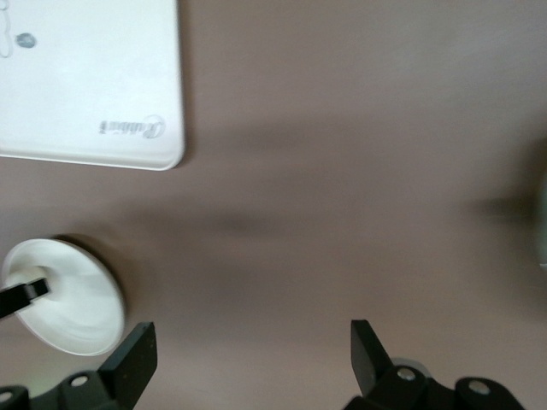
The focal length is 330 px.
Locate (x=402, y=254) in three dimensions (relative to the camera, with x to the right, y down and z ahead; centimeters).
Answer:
(14.0, 5.3, 36.5)

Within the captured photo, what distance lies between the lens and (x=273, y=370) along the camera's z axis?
18.22 inches

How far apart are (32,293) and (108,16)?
0.378 metres

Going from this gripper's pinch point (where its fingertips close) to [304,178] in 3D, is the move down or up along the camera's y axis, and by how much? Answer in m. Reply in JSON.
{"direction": "up", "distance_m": 0.091}

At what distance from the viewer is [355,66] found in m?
0.316

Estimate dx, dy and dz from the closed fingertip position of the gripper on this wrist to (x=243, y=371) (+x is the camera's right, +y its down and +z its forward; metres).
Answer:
(-0.036, 0.179, 0.313)

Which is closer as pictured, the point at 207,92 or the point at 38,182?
the point at 207,92

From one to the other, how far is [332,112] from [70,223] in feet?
1.277

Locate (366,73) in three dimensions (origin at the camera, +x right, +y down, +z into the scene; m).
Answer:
(0.087, -0.127, 0.316)

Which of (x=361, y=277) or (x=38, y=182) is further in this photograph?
(x=38, y=182)

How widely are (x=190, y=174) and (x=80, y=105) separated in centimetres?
15.8

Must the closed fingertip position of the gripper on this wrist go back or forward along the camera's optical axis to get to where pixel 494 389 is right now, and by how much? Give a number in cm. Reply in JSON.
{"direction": "back", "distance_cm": 7.0}

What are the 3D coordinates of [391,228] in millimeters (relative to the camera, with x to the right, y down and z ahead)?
(125, 24, 358)

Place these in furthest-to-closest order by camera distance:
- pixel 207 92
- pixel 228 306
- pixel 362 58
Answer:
1. pixel 228 306
2. pixel 207 92
3. pixel 362 58

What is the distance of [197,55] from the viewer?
34.9 centimetres

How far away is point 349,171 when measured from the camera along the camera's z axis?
350 millimetres

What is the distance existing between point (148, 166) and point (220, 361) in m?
0.297

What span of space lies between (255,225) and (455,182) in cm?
22.0

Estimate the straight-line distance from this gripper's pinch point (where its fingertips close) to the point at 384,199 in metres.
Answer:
0.235

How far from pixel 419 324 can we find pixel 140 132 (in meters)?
0.398

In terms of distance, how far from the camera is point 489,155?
1.025ft

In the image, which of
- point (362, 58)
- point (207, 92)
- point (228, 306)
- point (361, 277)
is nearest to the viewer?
point (362, 58)

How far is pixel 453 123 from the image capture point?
311 millimetres

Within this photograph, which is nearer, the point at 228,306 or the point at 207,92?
the point at 207,92

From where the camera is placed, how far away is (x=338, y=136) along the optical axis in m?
0.341

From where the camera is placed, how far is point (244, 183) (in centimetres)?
38.3

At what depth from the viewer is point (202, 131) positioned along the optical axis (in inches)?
14.76
